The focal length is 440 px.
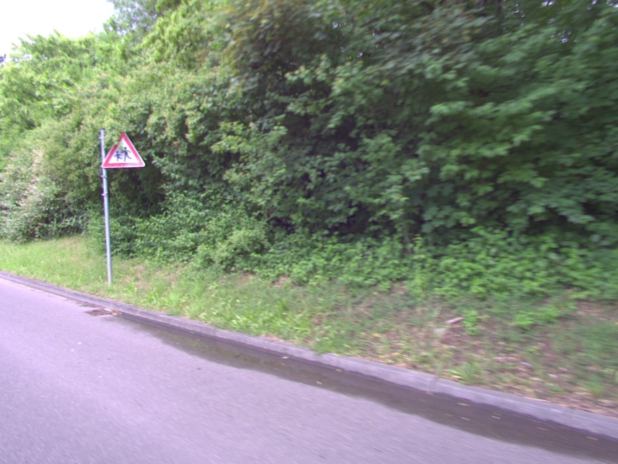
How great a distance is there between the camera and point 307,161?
261 inches

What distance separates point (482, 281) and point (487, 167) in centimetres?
137

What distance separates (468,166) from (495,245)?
3.20ft

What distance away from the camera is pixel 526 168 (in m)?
5.77

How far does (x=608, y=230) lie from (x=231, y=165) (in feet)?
19.4

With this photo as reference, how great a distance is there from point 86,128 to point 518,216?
942cm

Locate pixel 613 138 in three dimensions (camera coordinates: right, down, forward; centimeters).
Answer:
(343, -102, 502)

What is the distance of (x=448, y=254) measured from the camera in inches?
230

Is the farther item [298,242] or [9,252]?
[9,252]

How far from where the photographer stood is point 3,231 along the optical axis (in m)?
18.9

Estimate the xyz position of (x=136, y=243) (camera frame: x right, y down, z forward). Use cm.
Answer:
(-420, 28, 1069)

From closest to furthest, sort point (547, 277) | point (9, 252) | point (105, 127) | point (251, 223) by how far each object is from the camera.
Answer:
point (547, 277)
point (251, 223)
point (105, 127)
point (9, 252)

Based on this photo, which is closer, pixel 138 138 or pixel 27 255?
pixel 138 138

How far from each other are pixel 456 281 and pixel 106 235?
28.9 feet

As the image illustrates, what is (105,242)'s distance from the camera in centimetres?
1146

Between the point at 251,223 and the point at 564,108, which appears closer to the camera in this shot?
the point at 564,108

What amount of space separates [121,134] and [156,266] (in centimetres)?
275

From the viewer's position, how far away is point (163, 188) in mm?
10917

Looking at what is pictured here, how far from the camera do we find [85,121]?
10067 mm

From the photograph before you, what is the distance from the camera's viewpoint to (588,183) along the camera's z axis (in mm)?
4849

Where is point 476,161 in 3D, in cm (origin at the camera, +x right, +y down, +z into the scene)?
(199, -82, 529)

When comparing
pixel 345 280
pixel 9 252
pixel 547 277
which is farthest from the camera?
pixel 9 252

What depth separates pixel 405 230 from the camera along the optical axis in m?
6.98
